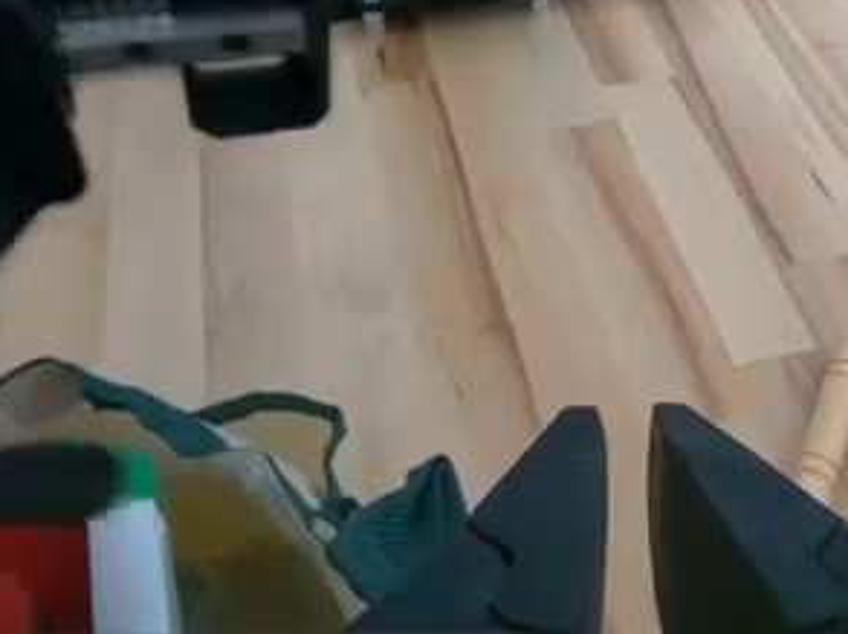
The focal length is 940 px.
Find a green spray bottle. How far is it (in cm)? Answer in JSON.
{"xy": [131, 574], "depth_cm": 19.6}
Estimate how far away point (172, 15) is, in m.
0.195
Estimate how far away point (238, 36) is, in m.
0.200
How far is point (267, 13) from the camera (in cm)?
20.1
